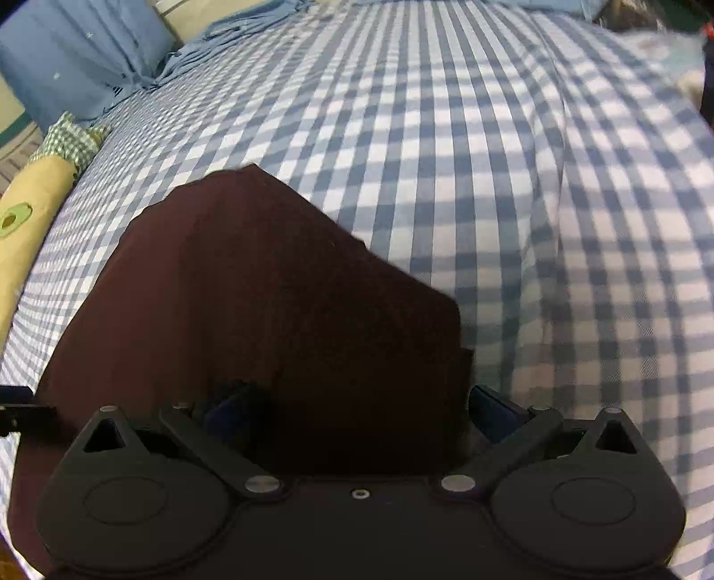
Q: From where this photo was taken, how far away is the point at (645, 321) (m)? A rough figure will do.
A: Depth: 0.15 m.
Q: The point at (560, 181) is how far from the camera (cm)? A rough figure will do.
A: 19 cm from the camera.
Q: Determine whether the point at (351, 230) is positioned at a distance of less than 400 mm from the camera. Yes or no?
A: yes
